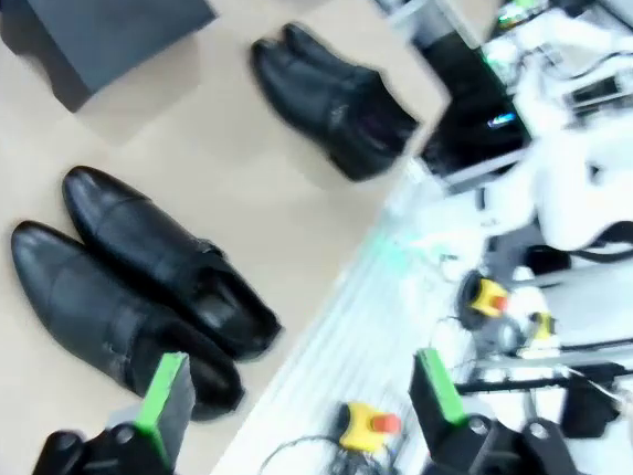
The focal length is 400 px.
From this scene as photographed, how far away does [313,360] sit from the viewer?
2.160 ft

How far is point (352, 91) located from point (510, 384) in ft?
1.764

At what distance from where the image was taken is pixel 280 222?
519 mm

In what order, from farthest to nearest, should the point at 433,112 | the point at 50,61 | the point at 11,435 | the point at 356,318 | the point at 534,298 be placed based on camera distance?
the point at 534,298
the point at 433,112
the point at 356,318
the point at 50,61
the point at 11,435

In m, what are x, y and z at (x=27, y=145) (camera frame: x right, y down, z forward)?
(-0.306, -0.101, 0.340)

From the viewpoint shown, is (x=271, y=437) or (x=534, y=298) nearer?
(x=271, y=437)

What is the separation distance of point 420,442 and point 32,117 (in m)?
0.846

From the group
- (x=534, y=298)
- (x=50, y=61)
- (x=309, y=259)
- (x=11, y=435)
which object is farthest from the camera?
(x=534, y=298)

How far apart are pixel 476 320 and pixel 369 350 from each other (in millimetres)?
383

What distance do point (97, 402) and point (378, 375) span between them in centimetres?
53.9

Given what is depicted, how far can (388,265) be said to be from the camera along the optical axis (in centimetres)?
82.7

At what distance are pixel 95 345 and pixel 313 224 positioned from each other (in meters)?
0.332

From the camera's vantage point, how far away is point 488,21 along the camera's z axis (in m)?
1.638

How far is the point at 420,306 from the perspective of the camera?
86.3 centimetres

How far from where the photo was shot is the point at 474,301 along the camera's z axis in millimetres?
965

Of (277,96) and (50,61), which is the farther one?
(277,96)

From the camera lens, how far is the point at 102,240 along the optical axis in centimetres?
33.8

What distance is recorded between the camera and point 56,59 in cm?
32.2

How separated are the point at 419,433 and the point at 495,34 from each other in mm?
1794

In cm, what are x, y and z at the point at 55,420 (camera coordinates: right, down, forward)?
(-25.0, 17.5, 29.9)

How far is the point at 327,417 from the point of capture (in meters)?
0.647

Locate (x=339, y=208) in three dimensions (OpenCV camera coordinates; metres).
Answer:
(0.034, -0.043, 0.589)

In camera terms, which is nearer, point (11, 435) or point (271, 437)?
point (11, 435)
